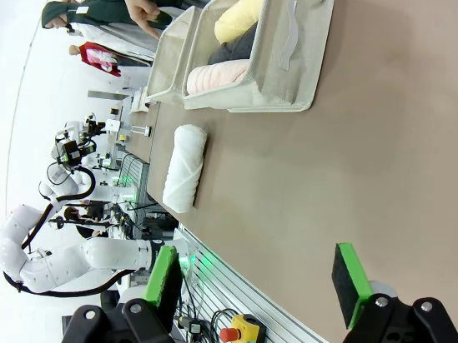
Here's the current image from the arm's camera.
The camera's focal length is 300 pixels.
lens-to-cream-pink towel at [217, 76] distance (millimeters): 497
lens-to-dark grey towel at [228, 53] distance (millimeters): 535
lens-to-pale yellow towel at [239, 17] distance (millimeters): 491
lens-to-white towel at [186, 168] distance (millimeters): 709
the white towel at [186, 168] longest dimension (millimeters): 222
